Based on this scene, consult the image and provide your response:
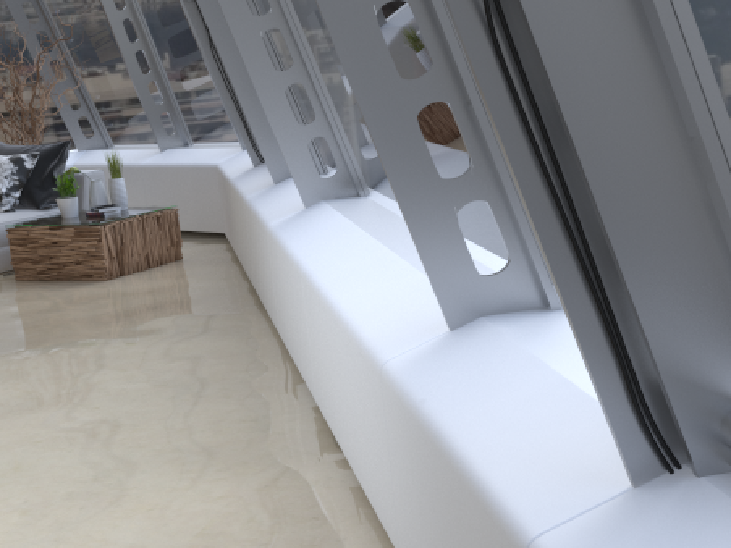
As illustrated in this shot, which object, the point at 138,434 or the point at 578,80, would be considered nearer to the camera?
the point at 578,80

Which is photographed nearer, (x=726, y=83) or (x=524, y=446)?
(x=726, y=83)

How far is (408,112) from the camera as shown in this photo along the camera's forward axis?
3930 millimetres

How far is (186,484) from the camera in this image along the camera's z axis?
5275 millimetres

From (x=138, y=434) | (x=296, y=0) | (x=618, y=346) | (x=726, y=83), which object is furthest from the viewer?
(x=296, y=0)

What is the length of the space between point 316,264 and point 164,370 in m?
1.67

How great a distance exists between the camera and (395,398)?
3821mm

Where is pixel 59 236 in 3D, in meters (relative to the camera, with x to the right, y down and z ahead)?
(-2.24, -0.27, 10.58)

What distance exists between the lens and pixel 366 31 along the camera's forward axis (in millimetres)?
3881

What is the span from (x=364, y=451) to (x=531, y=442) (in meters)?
1.70

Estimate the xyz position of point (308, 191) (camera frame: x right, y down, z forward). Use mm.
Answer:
(-296, -426, 7439)

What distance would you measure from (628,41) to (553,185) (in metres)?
0.27

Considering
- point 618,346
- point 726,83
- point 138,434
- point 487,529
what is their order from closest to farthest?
1. point 726,83
2. point 618,346
3. point 487,529
4. point 138,434

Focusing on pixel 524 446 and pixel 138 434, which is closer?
pixel 524 446

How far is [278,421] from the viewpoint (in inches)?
237

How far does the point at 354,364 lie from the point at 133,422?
1.98m

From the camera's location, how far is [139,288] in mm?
9941

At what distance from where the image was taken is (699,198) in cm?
240

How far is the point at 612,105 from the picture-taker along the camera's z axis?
7.71 feet

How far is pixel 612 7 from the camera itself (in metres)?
2.33

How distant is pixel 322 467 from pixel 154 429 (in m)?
1.11

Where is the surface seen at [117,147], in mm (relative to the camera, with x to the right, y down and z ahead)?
(-2404, -1222, 14001)

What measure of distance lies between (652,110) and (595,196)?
169 millimetres
